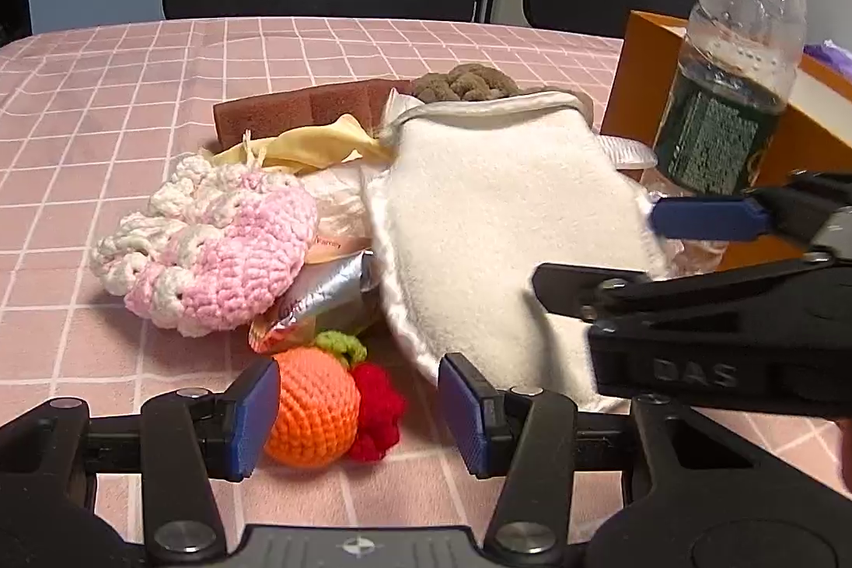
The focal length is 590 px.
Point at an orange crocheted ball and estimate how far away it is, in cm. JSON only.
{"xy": [317, 414], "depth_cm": 18.5}
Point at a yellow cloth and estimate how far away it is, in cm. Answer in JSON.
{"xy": [300, 150], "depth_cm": 31.4}
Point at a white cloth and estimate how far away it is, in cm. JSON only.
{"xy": [499, 189], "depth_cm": 25.3}
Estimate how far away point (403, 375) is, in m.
0.25
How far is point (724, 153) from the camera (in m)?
0.25
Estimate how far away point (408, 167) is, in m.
0.26
